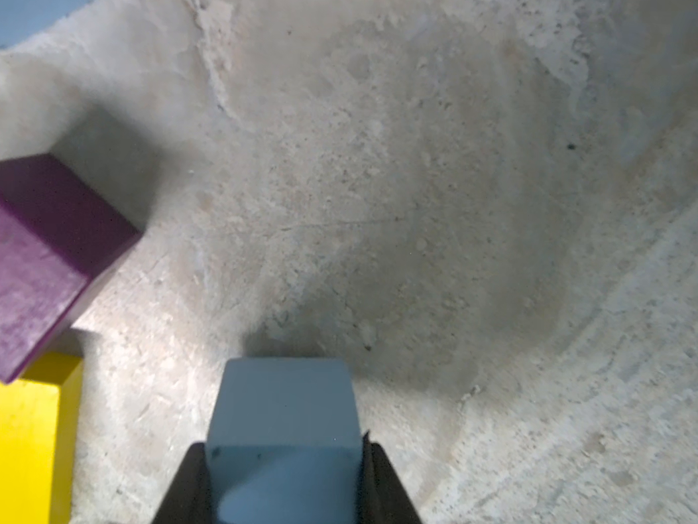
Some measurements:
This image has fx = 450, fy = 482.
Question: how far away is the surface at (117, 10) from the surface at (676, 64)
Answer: 128 mm

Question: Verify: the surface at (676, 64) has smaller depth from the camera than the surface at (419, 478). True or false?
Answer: true

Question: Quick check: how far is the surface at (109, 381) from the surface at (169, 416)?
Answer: 18 mm

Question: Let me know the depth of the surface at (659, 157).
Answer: 119 mm

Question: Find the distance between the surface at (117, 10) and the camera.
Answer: 88 mm

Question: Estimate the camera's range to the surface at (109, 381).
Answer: 114 mm

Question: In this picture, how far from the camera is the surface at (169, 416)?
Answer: 120 mm

